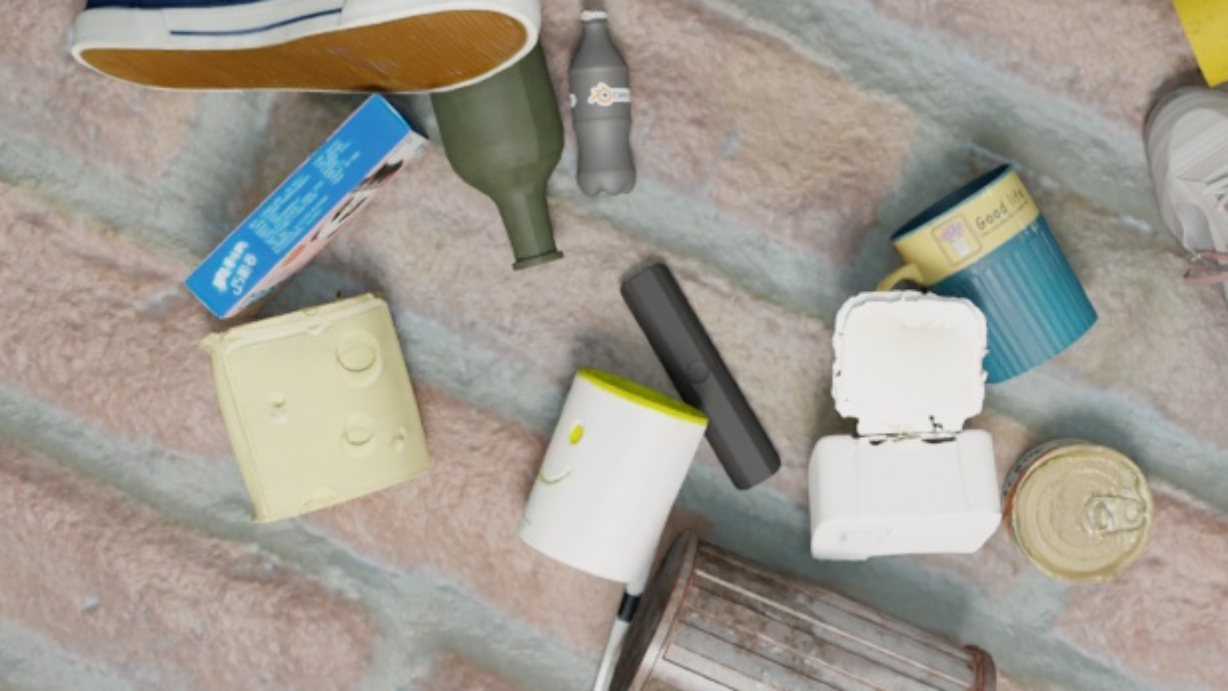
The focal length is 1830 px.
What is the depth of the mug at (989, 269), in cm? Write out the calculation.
Edge pixels: (931, 204), (1036, 366)
True size ≈ 11.4 cm
Size in the image = √((1036 - 931)² + (366 - 204)²) = 193 px
Depth = focal length · true size / size in the image = 1830 · 11.4 / 193 = 108.1 cm
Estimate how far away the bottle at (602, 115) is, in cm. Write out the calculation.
Edge pixels: (592, 8), (608, 196)
True size ≈ 11.2 cm
Size in the image = √((608 - 592)² + (196 - 8)²) = 189 px
Depth = focal length · true size / size in the image = 1830 · 11.2 / 189 = 108.4 cm
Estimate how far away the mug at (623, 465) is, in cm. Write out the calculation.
Edge pixels: (646, 386), (574, 568)
True size ≈ 11.5 cm
Size in the image = √((646 - 574)² + (568 - 386)²) = 196 px
Depth = focal length · true size / size in the image = 1830 · 11.5 / 196 = 107.4 cm
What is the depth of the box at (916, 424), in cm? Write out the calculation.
Edge pixels: (904, 289), (904, 555)
True size ≈ 15.3 cm
Size in the image = 555 - 289 = 266 px
Depth = focal length · true size / size in the image = 1830 · 15.3 / 266 = 105.3 cm
